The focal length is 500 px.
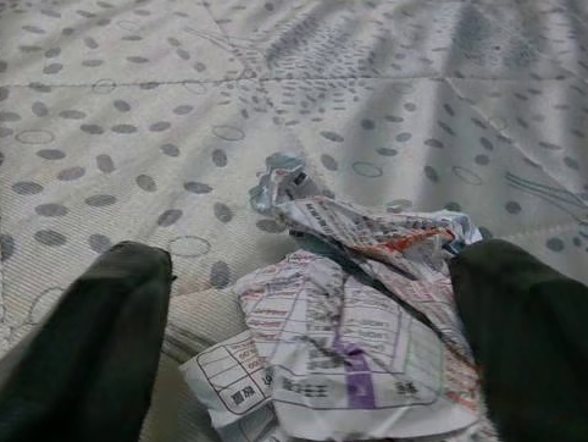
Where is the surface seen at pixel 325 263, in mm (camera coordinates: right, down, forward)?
(7, 10, 115)

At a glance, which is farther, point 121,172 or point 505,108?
point 505,108

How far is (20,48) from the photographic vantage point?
7.62 inches

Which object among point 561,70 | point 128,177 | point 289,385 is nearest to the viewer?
point 289,385

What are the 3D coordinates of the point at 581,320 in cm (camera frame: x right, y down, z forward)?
(3.9, 1.4, 6.8)

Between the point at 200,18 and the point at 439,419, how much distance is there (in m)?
0.219

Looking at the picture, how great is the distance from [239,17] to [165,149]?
0.121m

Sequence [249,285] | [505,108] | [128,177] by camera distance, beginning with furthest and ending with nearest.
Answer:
[505,108] → [128,177] → [249,285]

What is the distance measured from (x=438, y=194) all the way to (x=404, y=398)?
4.11 inches

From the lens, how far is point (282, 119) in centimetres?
19.1

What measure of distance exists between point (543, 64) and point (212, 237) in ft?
0.792

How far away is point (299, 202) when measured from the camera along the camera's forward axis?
0.124m

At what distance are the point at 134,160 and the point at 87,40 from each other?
8.4 cm

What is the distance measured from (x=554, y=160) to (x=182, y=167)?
0.152m

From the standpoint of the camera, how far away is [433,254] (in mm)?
121

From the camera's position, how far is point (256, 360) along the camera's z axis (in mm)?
98

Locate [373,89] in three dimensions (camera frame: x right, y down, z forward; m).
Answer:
(0.035, -0.058, 0.223)

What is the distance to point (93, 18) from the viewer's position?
0.223m

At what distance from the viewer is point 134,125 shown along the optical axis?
170 mm

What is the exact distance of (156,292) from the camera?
0.088 m

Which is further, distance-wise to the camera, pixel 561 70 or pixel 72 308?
pixel 561 70

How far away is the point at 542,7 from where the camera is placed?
0.375 metres

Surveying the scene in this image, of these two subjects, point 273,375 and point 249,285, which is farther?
point 249,285
